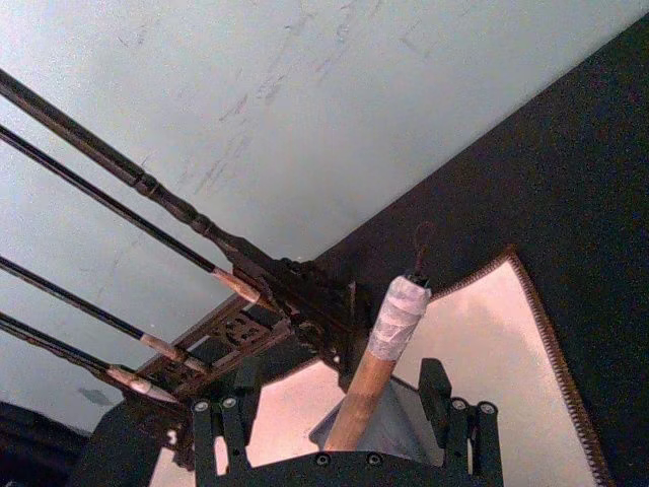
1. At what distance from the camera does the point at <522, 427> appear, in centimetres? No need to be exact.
That's 20 centimetres.
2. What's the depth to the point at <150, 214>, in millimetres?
477 millimetres or so.
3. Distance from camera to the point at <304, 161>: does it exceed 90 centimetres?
No
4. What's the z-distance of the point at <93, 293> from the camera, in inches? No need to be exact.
Its depth is about 23 inches.
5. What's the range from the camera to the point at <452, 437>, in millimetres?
It's about 124 millimetres away.
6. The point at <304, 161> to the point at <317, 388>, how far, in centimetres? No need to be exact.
Approximately 22 centimetres.
